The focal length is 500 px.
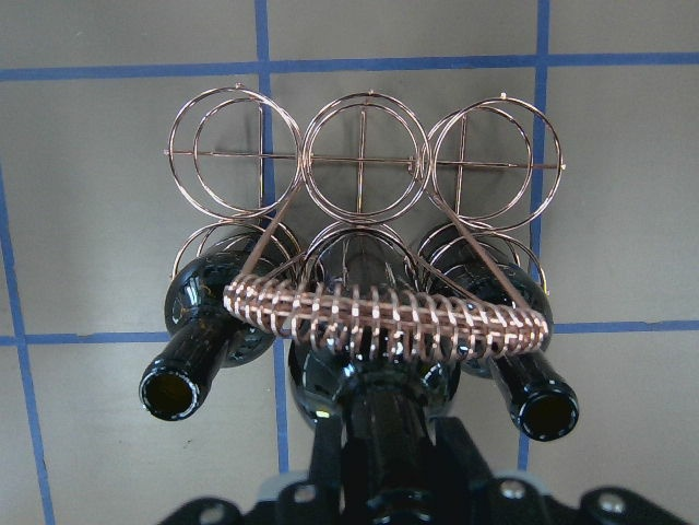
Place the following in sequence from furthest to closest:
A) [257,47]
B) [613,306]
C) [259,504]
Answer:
[613,306], [257,47], [259,504]

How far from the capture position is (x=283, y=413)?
493 millimetres

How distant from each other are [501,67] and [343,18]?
140 mm

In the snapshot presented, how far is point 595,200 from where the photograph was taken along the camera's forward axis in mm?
452

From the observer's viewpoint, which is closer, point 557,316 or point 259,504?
point 259,504

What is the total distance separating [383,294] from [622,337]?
0.414 metres

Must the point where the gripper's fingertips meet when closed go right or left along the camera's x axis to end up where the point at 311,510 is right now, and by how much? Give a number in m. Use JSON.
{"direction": "left", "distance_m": 0.020}

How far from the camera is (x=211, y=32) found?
1.390ft

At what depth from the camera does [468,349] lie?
5.57 inches

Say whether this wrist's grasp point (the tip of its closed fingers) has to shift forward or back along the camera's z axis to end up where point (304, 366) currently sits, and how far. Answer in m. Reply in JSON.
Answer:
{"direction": "forward", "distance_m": 0.037}

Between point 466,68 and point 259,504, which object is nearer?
point 259,504

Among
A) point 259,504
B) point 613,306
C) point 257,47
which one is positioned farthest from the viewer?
point 613,306

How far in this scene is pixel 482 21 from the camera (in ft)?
1.385

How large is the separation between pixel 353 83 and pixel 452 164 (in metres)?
0.110

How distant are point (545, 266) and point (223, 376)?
1.053 feet

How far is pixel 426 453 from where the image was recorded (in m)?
0.142

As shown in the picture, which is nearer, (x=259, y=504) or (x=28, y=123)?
(x=259, y=504)

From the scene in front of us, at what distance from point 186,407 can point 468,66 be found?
1.163 ft

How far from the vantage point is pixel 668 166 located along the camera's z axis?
446 millimetres

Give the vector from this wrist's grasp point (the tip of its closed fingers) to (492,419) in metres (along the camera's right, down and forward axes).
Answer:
(0.123, 0.097, 0.335)

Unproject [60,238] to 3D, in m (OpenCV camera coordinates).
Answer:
(-0.269, -0.018, 0.458)

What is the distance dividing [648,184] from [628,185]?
0.058 feet

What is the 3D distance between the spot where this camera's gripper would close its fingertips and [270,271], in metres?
0.182

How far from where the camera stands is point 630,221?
456 millimetres

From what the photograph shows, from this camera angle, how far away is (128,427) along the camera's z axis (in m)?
0.496

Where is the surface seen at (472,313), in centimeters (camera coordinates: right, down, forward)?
(3.3, 1.5, 14.3)

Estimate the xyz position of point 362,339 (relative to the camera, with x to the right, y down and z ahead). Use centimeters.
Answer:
(0.2, 2.2, 14.1)
